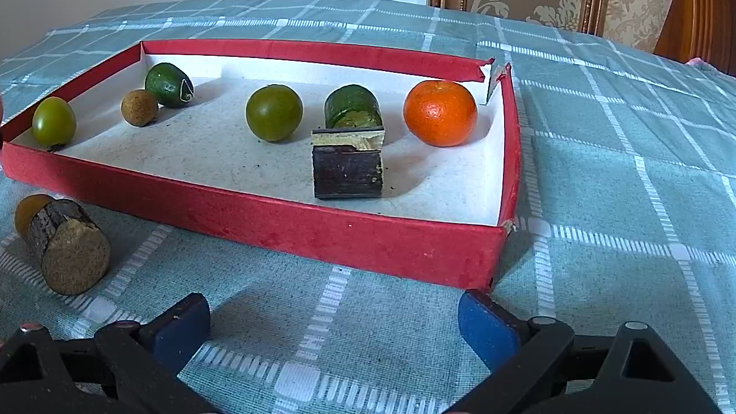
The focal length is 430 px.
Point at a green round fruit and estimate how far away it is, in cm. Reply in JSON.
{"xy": [274, 112], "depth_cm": 24.4}
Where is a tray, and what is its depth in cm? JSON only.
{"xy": [282, 226], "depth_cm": 16.9}
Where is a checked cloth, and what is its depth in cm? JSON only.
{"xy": [623, 189], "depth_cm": 22.4}
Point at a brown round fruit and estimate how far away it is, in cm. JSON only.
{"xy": [140, 108], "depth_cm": 26.7}
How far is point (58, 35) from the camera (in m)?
0.579
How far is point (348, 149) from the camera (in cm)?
19.5
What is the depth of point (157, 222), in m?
0.198
